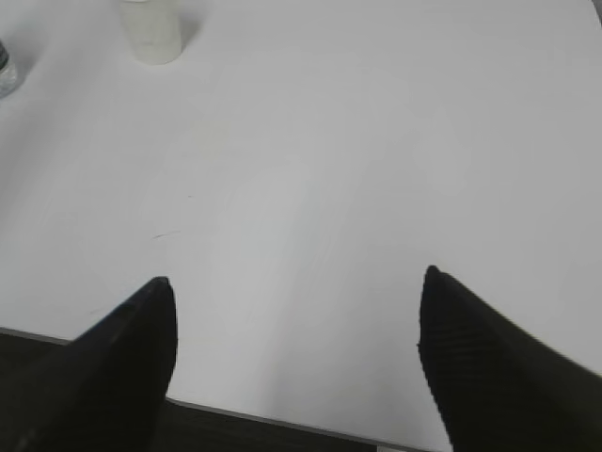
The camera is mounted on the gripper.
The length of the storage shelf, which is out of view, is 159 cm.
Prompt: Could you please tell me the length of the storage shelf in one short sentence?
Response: The storage shelf is 159 cm long.

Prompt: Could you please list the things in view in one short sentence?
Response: A white tabletop, a pale cup-like object, part of a shiny object at the left edge, and two dark gripper fingers are in view.

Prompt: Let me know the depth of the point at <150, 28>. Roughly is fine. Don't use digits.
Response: Four hundred thirty-seven millimetres.

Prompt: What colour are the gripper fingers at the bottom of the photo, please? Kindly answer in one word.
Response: Black

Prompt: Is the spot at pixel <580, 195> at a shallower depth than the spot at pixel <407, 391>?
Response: No.

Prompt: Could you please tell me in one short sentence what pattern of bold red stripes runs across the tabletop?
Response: The tabletop has no bold red stripes; it is a plain surface with only a few faint marks.

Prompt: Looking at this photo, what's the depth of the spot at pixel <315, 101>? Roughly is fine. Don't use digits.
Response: Four hundred seventy-five millimetres.

